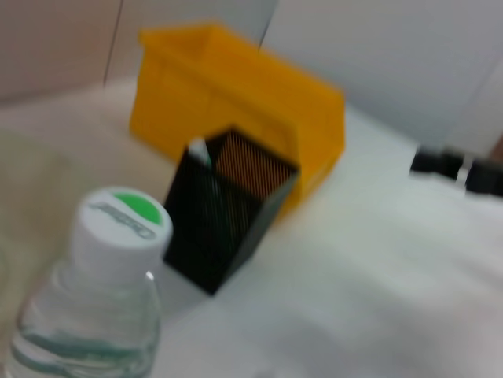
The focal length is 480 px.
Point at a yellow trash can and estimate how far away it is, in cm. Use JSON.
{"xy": [207, 80], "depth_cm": 45.0}
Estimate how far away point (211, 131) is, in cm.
47.2
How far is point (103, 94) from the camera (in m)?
0.61
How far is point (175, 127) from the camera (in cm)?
49.2
